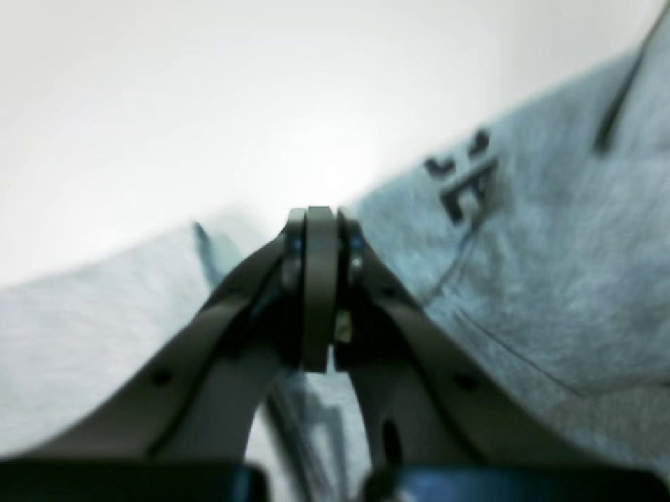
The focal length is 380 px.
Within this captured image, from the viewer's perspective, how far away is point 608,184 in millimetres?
201

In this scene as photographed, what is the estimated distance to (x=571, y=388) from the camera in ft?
0.57

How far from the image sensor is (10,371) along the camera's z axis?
171 millimetres

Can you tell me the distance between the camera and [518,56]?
205 mm

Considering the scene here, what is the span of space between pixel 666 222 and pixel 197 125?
24.2 centimetres

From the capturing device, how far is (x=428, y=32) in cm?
19.9

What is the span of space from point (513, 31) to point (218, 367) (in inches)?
8.95

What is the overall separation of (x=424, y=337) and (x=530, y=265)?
0.13 m

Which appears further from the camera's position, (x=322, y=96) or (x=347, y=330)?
(x=322, y=96)

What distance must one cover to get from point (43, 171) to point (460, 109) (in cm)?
20.7

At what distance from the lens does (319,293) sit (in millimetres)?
97

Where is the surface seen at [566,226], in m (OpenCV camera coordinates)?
(0.115, -0.012, 0.193)

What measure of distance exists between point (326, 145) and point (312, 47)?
0.163ft

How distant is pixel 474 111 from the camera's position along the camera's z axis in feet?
0.66

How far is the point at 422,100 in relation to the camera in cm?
19.8

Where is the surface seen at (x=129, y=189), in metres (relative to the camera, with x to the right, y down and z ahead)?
(-0.099, -0.030, 0.179)

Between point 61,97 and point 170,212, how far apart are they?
0.07 meters

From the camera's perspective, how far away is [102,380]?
0.576 feet

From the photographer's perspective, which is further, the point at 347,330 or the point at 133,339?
the point at 133,339

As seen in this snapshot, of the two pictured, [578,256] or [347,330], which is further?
[578,256]

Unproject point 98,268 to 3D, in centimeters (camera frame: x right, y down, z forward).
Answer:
(-11.3, 0.9, 17.7)
